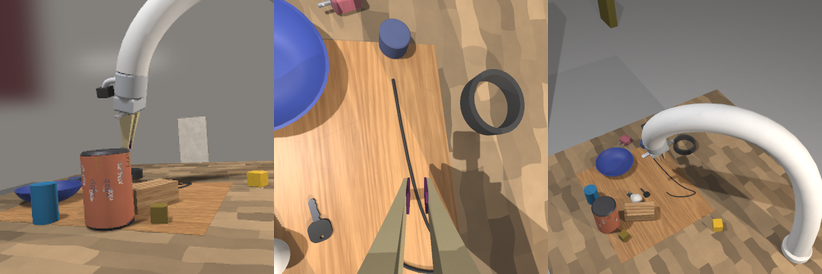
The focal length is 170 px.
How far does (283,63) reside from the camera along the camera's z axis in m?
0.195

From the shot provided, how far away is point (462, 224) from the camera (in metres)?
0.228

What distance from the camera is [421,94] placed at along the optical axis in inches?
9.06

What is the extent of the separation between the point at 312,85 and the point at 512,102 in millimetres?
268

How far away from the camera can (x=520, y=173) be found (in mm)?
255

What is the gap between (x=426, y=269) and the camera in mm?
213

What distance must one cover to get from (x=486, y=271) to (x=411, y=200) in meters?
0.151

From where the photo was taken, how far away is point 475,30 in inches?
10.18

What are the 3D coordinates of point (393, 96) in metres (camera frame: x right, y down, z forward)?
(-0.022, -0.053, 0.222)

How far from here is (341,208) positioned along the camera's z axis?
0.198m

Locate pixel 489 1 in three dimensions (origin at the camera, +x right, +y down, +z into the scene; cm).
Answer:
(12.9, -22.1, 26.9)

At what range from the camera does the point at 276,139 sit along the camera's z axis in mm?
191

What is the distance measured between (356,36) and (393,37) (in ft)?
0.169

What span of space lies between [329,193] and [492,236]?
8.93 inches

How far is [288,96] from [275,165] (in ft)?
0.246

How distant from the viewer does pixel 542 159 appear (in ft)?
0.876

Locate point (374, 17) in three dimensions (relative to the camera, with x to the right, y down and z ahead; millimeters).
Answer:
(-47, -156, 226)
